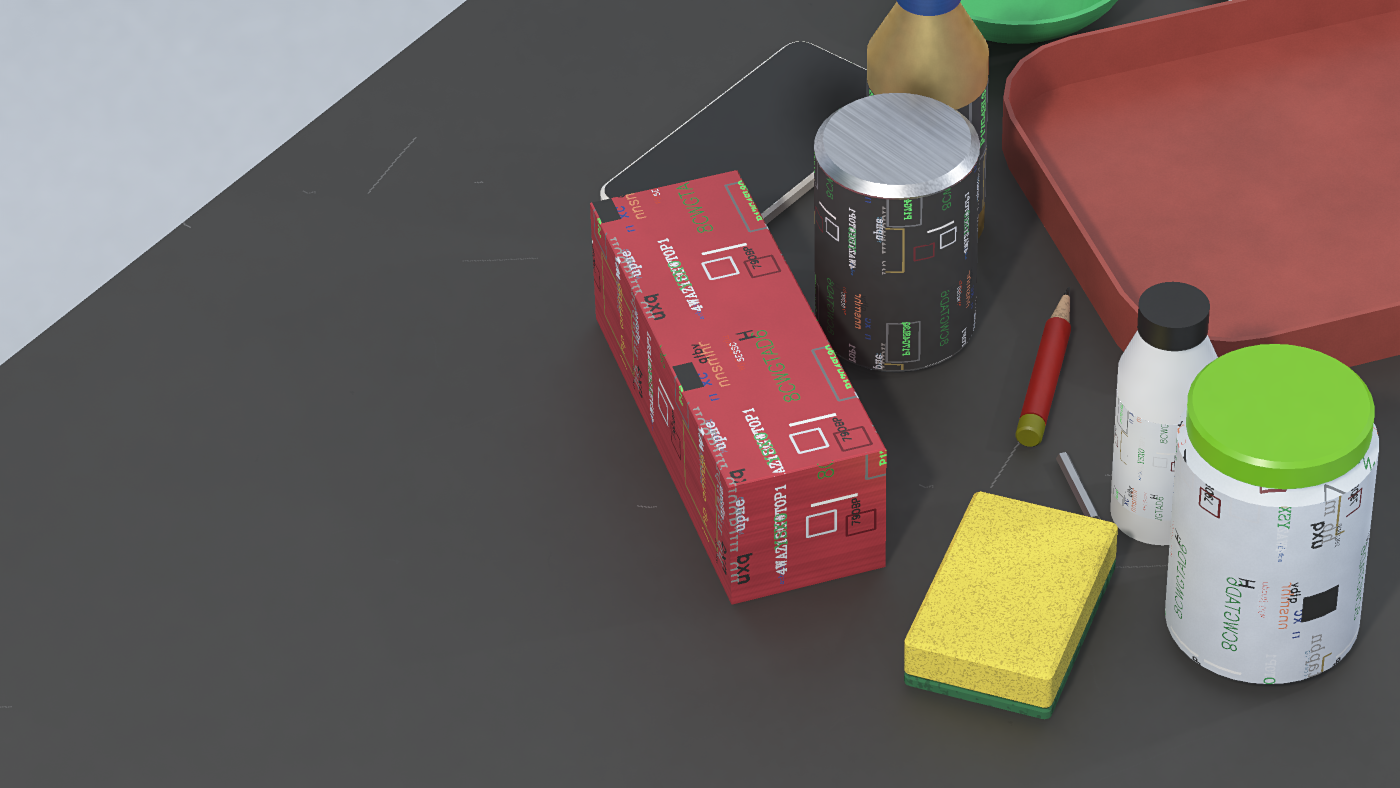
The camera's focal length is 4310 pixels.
**Question:** Now find how far the can at (896, 231) is from point (1220, 562). Use m. Roughly is fine. Return JSON.
**Answer:** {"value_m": 0.2}

**Question:** what depth is the jar at (1271, 514) at
Use m. Roughly is fine. Return JSON.
**Answer:** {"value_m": 1.7}

**Question:** Tell me the distance from the camera to the can at (896, 231). Use m. Roughly is fine. Return JSON.
**Answer:** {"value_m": 1.9}

